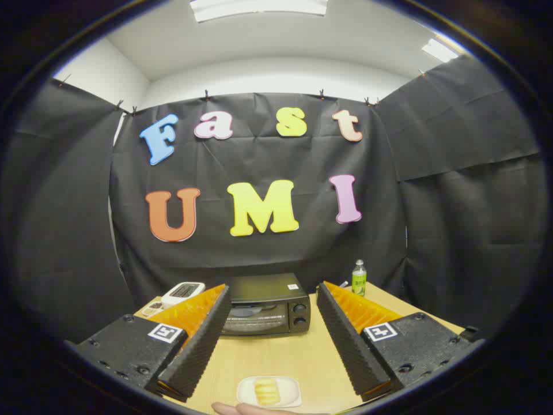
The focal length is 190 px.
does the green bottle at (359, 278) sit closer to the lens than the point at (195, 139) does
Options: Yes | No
Yes

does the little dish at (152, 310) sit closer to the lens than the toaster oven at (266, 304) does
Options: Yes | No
No

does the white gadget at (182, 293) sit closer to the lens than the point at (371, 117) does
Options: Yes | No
Yes

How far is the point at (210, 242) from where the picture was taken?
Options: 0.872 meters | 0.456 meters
0.872 meters

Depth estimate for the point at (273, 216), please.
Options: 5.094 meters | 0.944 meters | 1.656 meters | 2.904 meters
0.944 meters

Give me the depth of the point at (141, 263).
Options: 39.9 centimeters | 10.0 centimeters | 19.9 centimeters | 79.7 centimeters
79.7 centimeters

